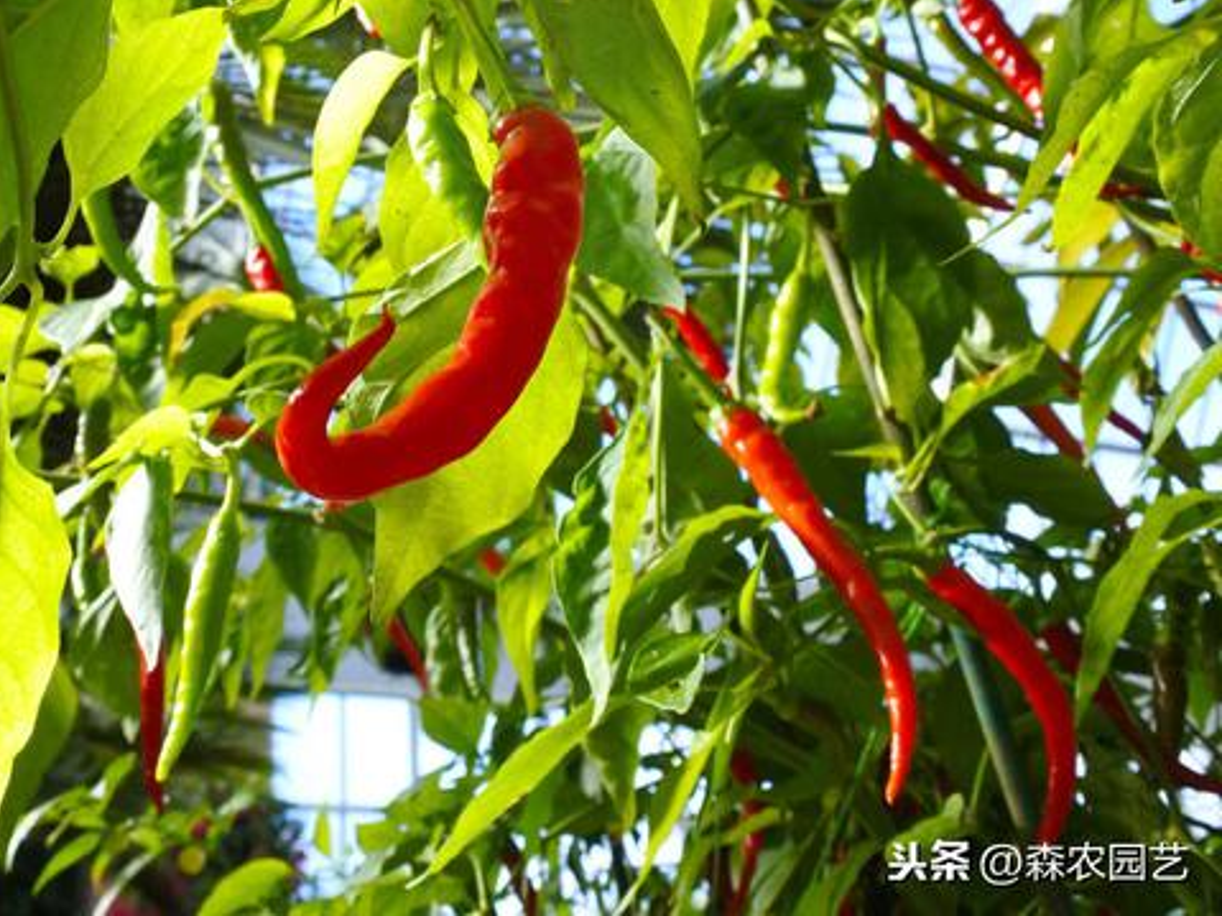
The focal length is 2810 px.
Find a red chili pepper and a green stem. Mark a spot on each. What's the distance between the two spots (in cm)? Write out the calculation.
Red chili pepper: at (480, 348), depth ≈ 54.8 cm
Green stem: at (251, 187), depth ≈ 79.7 cm
Gap in the image plane ≈ 7.6 cm
Depth gap = 79.7 - 54.8 = 24.9 cm
Straight-line distance = sqrt(gap in the image plane^2 + depth gap^2) = sqrt(7.6^2 + 24.9^2) = 26.0 cm
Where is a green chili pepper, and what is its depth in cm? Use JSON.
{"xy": [202, 623], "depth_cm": 75.2}
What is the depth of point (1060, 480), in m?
0.982
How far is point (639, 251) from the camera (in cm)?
69.8
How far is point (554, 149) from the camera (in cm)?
57.5
